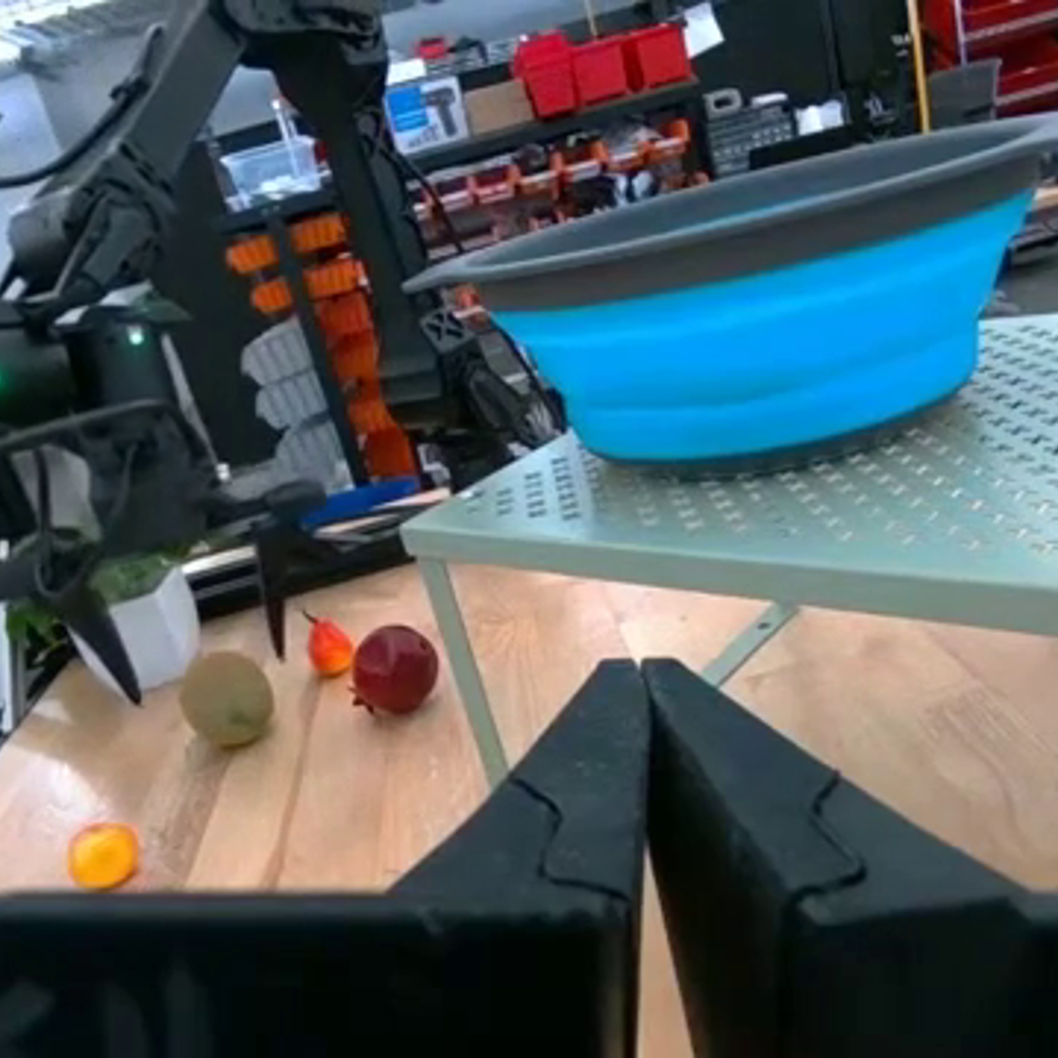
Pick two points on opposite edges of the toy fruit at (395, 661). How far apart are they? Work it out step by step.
Real size: about 4.7 cm
Opposite edges: (395, 627), (395, 712)
Size in the image = 712 - 627 = 85 px
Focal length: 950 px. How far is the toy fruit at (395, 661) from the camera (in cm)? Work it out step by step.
Distance = focal length * real size / size in the image = 950 * 4.7 / 85 = 52.5 cm
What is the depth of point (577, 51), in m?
2.157
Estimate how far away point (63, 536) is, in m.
0.524
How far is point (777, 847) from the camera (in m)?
0.063
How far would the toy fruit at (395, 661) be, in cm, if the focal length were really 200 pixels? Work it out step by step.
Distance = focal length * real size / size in the image = 200 * 4.7 / 85 = 11.1 cm
